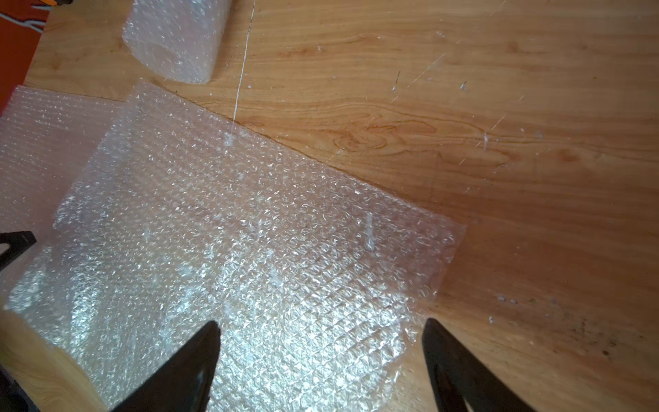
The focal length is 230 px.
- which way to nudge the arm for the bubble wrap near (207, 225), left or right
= left
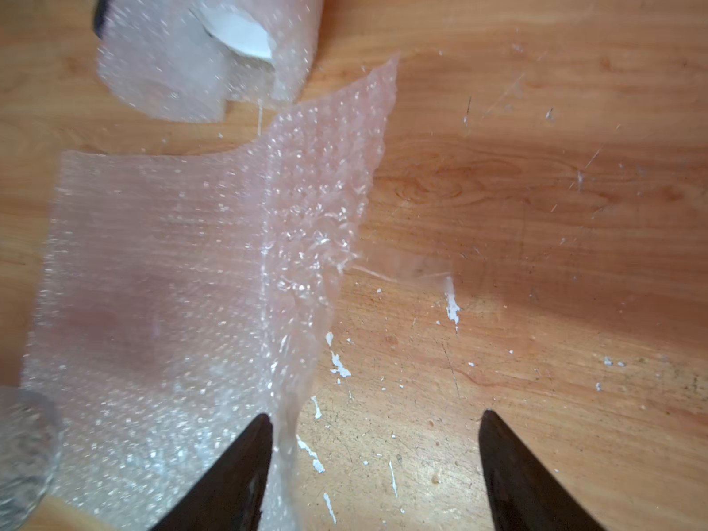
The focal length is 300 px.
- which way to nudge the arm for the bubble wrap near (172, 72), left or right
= left
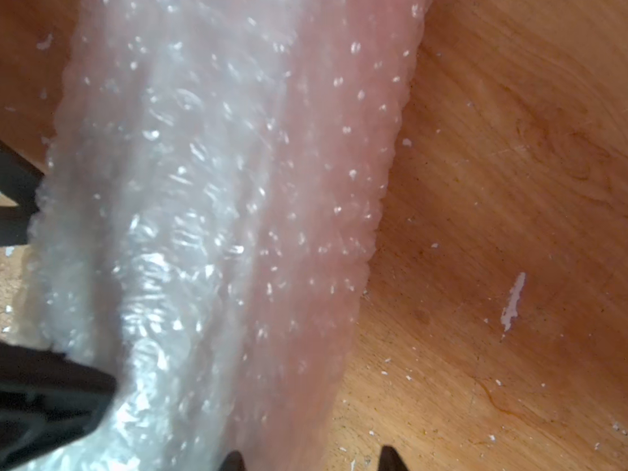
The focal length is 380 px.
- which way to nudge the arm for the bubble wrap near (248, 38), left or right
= left
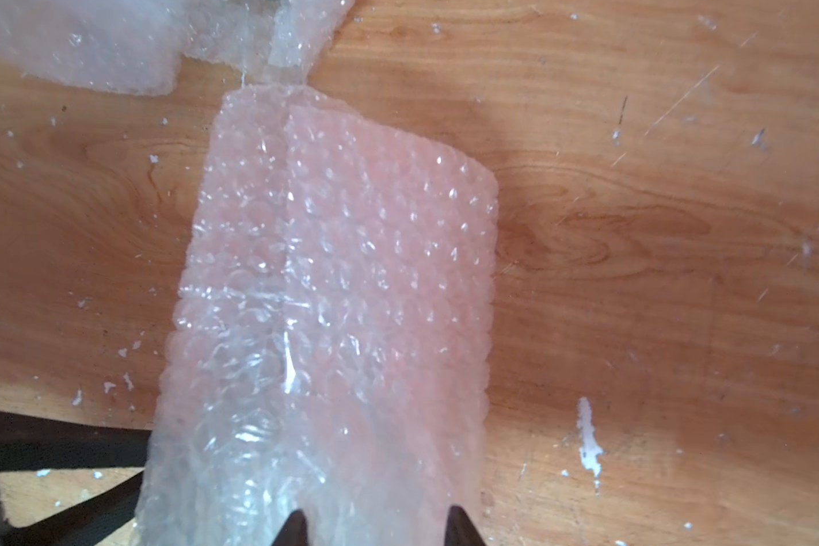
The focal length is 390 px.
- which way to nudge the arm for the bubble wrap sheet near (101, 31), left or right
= left
